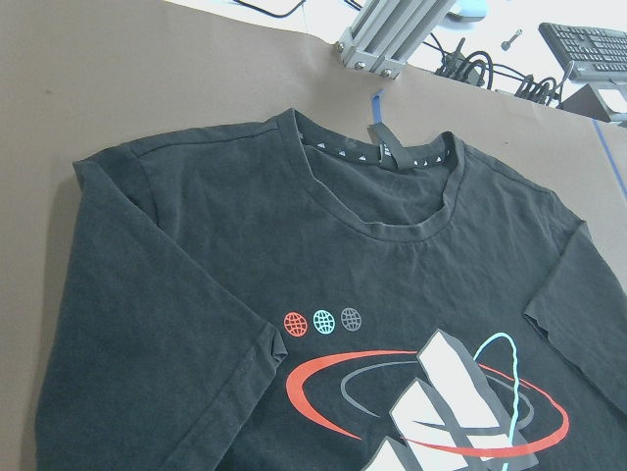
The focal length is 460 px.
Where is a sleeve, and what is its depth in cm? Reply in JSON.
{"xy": [162, 365], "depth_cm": 26.4}
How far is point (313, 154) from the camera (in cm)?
38.8
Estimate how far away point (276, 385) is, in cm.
29.6
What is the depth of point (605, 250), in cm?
53.2
